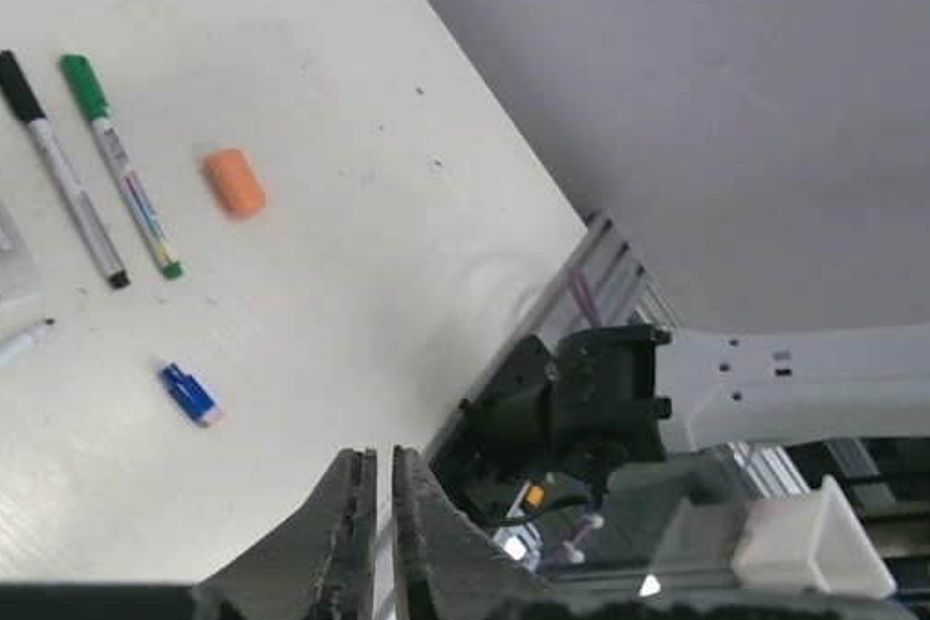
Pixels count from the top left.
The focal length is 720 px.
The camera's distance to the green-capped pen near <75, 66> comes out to 40 centimetres.
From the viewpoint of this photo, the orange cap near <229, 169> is 44 centimetres away.
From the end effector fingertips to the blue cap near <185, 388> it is 27 centimetres.
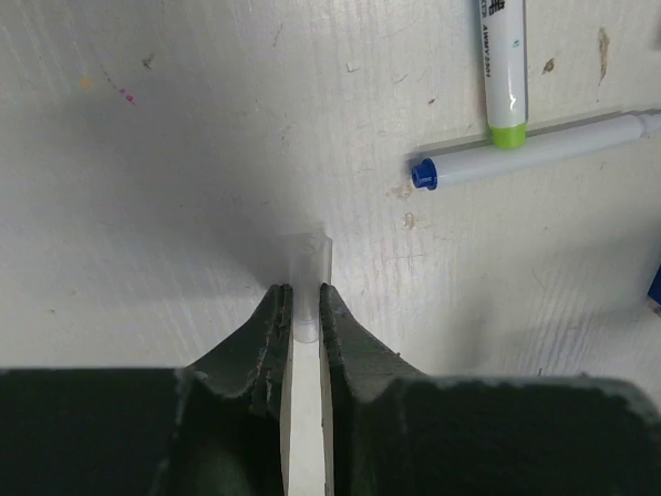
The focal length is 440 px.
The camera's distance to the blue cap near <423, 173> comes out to 13 centimetres.
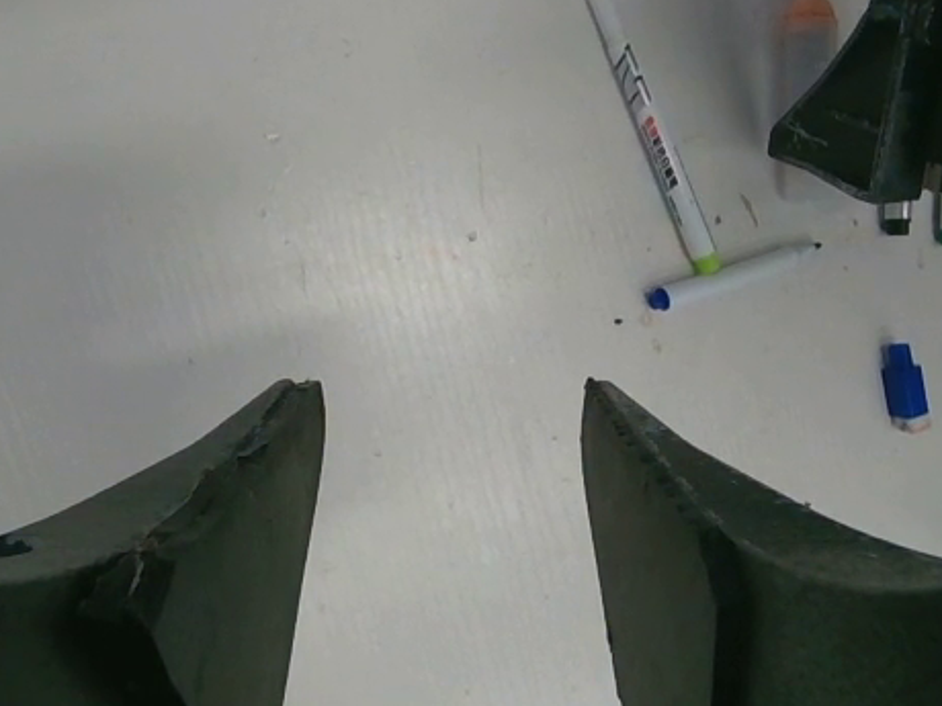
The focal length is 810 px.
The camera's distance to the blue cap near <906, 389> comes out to 36 centimetres.
